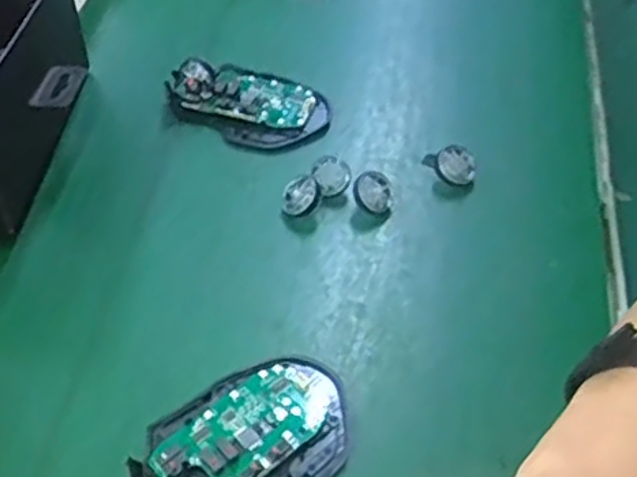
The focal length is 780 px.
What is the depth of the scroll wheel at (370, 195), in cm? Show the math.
Edges: (374, 170), (374, 218)
Real size ≈ 3.0 cm
Apparent size = 218 − 170 = 48 px
Depth = focal length × real size / apparent size = 780 × 3.0 / 48 = 48.8 cm
